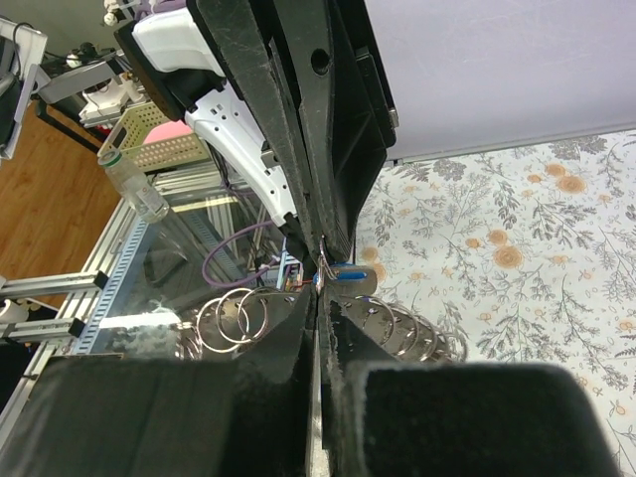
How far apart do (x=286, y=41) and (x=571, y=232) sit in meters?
0.57

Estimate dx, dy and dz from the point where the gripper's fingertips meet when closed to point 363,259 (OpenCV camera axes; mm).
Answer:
(70, 9, 497)

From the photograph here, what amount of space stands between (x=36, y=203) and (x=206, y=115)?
1811 millimetres

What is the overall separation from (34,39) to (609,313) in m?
0.84

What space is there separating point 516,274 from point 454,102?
1.174ft

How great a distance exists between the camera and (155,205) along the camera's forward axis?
2.735ft

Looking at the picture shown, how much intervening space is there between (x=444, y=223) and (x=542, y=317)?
21.0cm

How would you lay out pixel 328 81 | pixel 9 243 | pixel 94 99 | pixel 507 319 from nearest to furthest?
pixel 328 81
pixel 507 319
pixel 94 99
pixel 9 243

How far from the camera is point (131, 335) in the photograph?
0.68m

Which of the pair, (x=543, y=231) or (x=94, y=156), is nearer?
(x=543, y=231)

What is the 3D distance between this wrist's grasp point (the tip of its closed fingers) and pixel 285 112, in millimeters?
75

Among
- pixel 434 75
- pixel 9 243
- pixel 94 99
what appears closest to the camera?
pixel 434 75

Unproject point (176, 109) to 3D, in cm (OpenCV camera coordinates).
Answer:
(-18.5, -17.0, 49.4)

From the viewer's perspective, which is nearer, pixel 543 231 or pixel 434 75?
pixel 543 231

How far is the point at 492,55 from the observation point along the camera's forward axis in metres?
0.66

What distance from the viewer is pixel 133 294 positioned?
0.74m

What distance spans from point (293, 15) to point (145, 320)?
25.98 inches

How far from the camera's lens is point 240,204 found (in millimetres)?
832

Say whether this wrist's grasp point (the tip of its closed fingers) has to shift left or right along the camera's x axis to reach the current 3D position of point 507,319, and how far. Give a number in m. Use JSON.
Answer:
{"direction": "right", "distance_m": 0.250}

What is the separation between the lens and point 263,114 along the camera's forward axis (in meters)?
0.16

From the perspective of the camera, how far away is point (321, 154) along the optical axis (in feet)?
0.52

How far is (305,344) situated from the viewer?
90mm

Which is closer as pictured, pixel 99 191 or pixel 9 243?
pixel 9 243

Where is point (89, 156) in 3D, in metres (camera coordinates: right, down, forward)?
(-1.327, -0.496, 2.209)

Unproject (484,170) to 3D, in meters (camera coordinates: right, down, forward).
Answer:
(0.294, -0.131, 0.699)

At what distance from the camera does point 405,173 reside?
0.75 metres

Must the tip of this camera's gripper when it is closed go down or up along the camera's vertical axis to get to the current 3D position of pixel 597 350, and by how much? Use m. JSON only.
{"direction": "down", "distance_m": 0.112}
